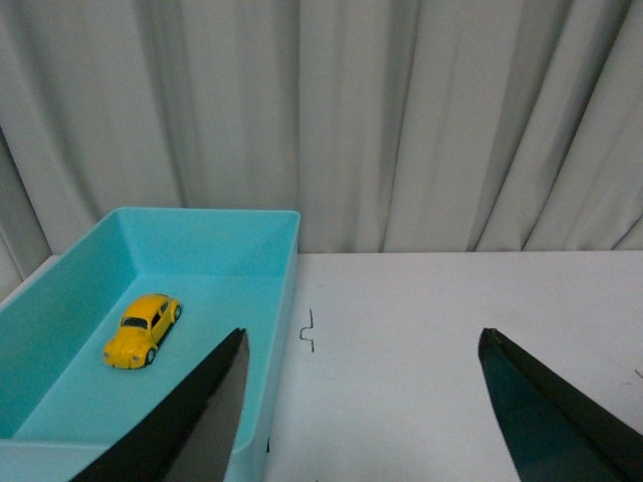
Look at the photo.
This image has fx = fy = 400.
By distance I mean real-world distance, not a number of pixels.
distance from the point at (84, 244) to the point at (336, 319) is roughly thirty centimetres
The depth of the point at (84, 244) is forty-five centimetres.
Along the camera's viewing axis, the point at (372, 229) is sixty centimetres out.
